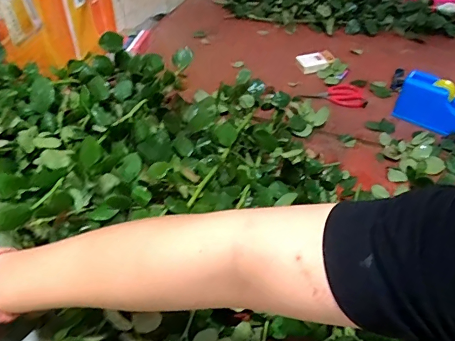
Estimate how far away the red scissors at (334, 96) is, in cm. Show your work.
Edge pixels: (300, 95), (363, 107)
Physical span across the line of sight ~ 15.5 cm
Span in the image = sqrt((363 - 300)**2 + (107 - 95)**2) = 64 px
Focal length ~ 430 px
Distance = focal length * physical span / span in the image = 430 * 15.5 / 64 = 104.1 cm
